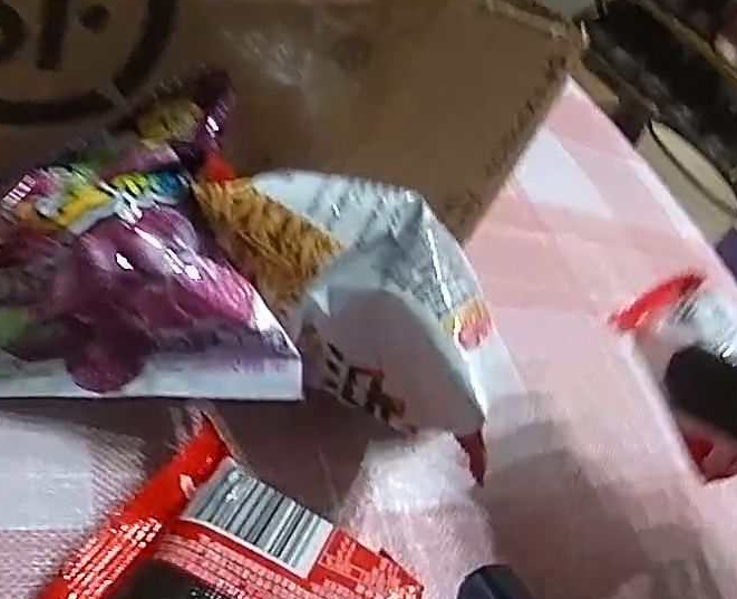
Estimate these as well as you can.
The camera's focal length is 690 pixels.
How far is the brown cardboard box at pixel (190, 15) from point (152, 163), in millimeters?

~46mm

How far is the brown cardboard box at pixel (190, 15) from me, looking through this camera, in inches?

Roughly 7.3in.

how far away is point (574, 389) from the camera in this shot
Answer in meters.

Its depth is about 0.314m.

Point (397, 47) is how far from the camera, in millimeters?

Somewhere near 224mm.

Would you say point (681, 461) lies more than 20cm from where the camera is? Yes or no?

yes

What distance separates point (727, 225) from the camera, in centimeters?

About 145.9cm from the camera.

